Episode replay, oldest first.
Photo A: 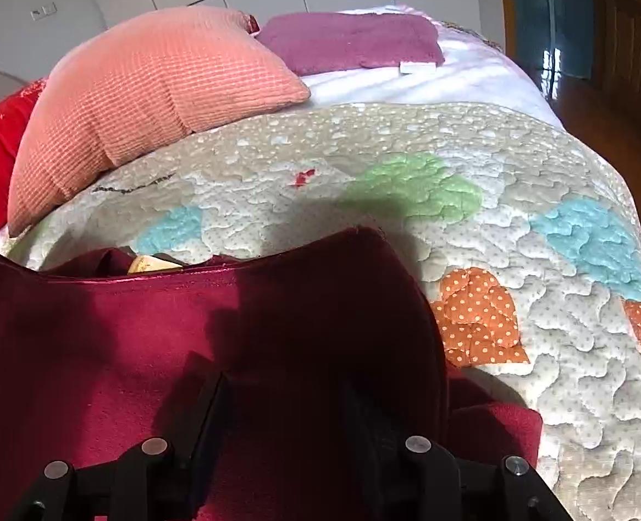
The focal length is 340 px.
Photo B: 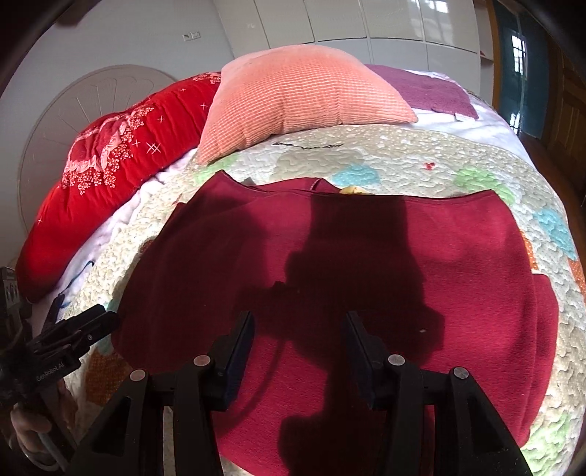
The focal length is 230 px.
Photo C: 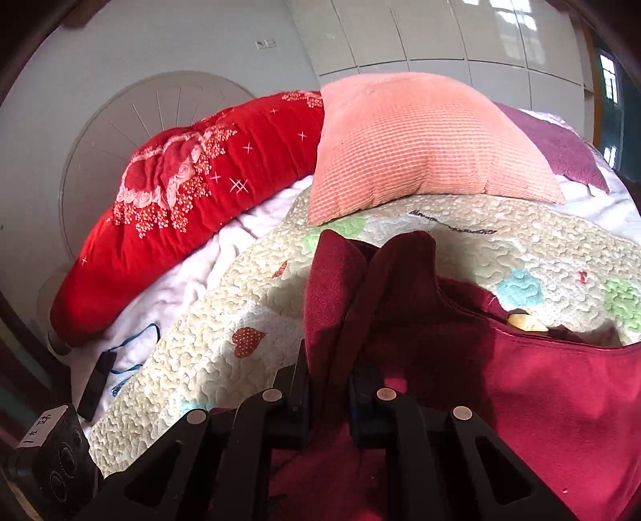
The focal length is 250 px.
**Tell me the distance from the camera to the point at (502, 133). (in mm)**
223

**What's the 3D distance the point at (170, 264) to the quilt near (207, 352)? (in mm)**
250

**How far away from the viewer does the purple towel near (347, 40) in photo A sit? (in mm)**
467

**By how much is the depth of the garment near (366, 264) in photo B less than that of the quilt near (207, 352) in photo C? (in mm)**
123

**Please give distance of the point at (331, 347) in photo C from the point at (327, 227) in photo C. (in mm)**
280

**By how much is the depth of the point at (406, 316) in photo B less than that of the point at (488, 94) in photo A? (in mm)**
199

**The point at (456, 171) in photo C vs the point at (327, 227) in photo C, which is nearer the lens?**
point at (456, 171) in photo C

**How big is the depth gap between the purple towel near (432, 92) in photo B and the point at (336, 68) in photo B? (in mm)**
97

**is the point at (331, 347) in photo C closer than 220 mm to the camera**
yes

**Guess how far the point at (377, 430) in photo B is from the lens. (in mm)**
91

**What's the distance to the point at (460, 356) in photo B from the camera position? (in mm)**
102

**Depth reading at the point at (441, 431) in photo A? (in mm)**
95

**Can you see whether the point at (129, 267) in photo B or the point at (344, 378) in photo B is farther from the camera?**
point at (129, 267) in photo B

